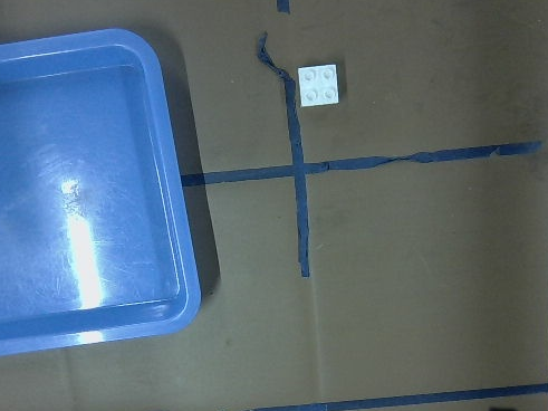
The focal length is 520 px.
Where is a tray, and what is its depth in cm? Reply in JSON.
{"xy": [176, 191], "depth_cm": 43.9}
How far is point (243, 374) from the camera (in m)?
0.511
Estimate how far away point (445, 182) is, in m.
0.473
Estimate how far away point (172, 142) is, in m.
0.432
